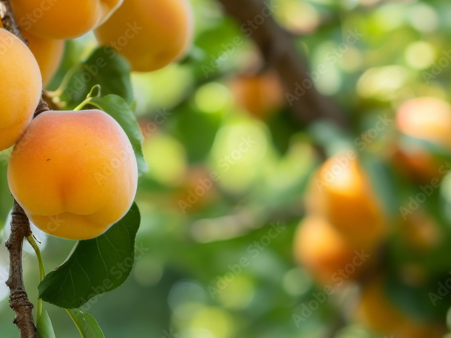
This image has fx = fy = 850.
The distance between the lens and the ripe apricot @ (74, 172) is 30.2 cm.
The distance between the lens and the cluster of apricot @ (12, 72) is 30.1 cm.
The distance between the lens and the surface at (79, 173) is 30.2 cm.
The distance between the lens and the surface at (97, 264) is 34.2 cm.
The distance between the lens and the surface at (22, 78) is 30.4 cm.
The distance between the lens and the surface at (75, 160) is 30.3 cm.
